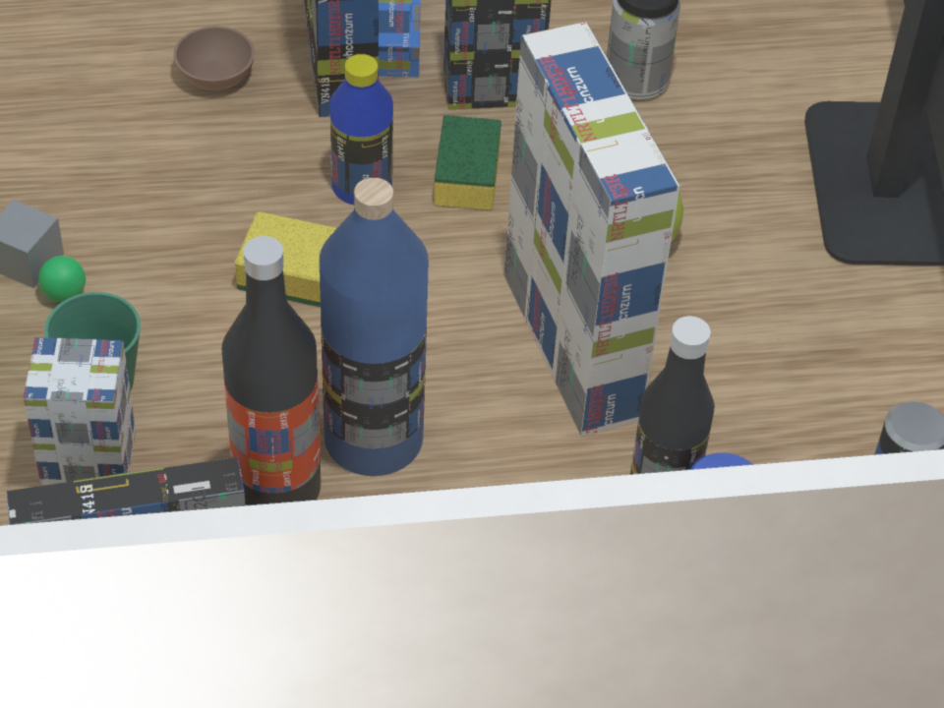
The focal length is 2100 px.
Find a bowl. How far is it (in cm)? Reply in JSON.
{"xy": [214, 57], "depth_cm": 216.3}
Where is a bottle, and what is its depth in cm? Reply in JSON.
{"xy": [374, 335], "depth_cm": 169.0}
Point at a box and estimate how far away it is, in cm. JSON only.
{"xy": [79, 409], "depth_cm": 173.0}
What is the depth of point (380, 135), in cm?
197.8
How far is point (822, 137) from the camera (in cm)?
211.4
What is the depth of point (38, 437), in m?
1.759
